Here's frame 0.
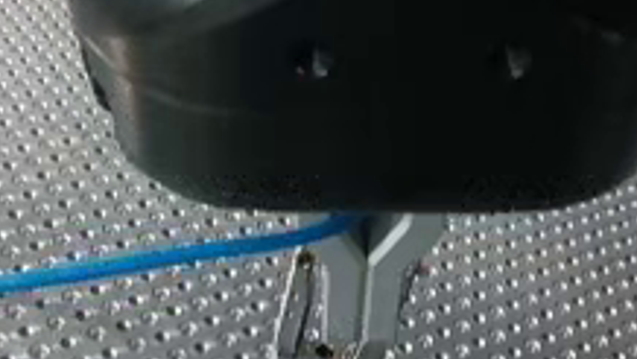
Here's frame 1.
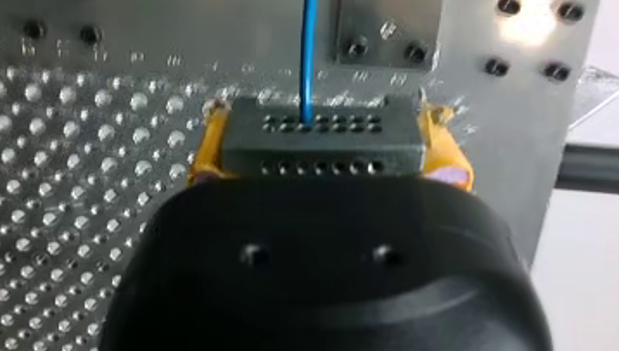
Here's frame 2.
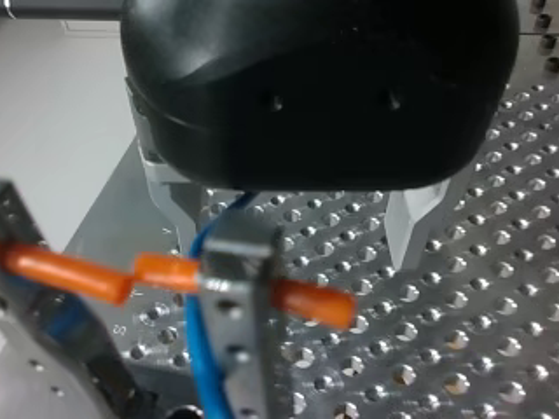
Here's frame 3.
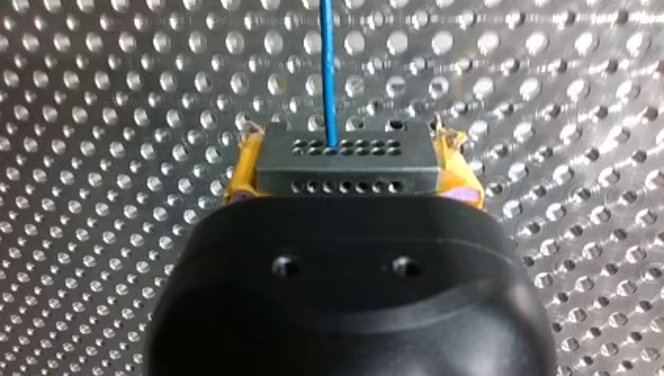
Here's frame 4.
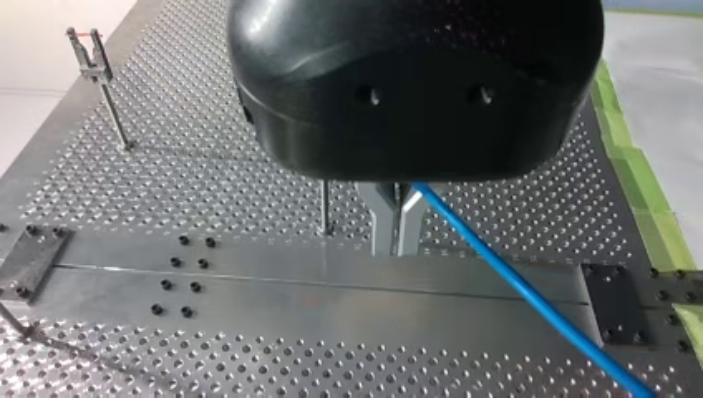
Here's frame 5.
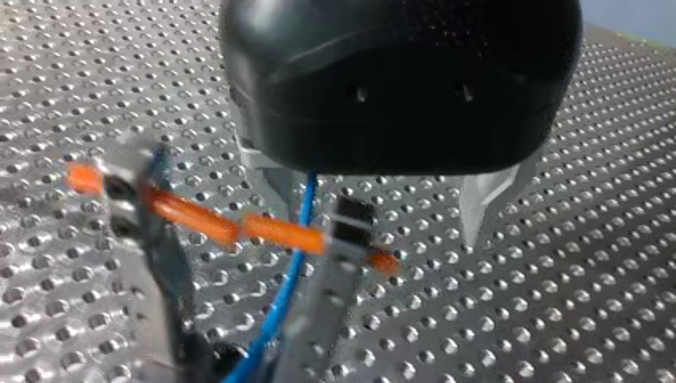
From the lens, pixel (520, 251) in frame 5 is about 30.7 centimeters away.
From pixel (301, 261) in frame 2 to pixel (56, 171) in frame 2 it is 131.8 centimeters.
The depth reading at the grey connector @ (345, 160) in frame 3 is 11.2 centimeters.
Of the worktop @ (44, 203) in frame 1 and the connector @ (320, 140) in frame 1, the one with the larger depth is the worktop.
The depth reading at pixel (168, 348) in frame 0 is 42.1 centimeters.
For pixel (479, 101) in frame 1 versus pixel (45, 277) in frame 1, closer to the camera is pixel (479, 101) in frame 1.
